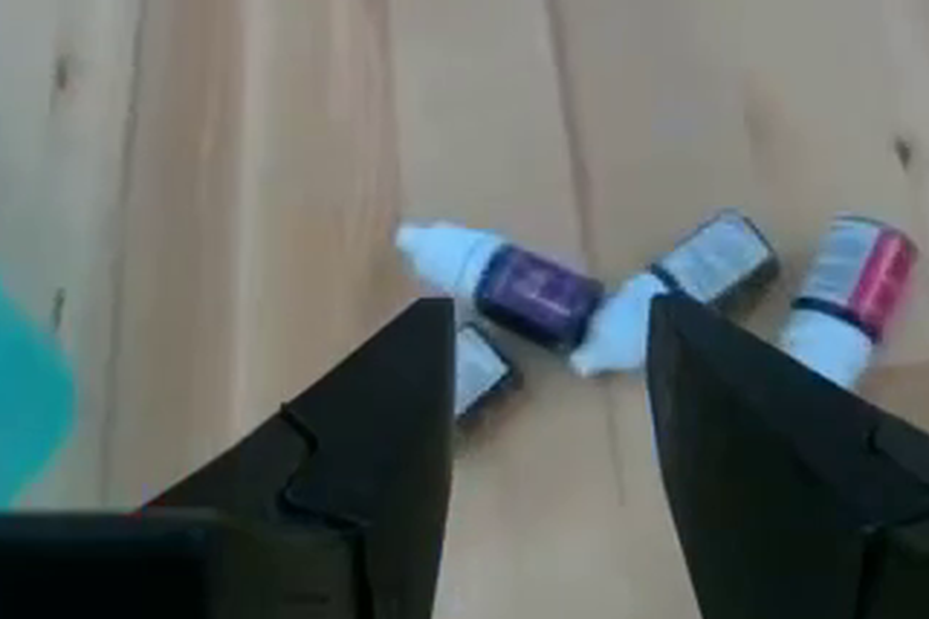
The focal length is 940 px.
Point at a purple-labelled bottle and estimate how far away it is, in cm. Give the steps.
Pixel: (505, 279)
Edge pixels: (479, 311), (507, 244)
Size in pixels = √((507 − 479)² + (311 − 244)²) = 73 px
True size ≈ 1.6 cm
Distance from the camera = focal length × true size / size in pixels = 940 × 1.6 / 73 = 20.6 cm
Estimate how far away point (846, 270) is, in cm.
19.1
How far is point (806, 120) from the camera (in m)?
0.23
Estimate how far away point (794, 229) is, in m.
0.21
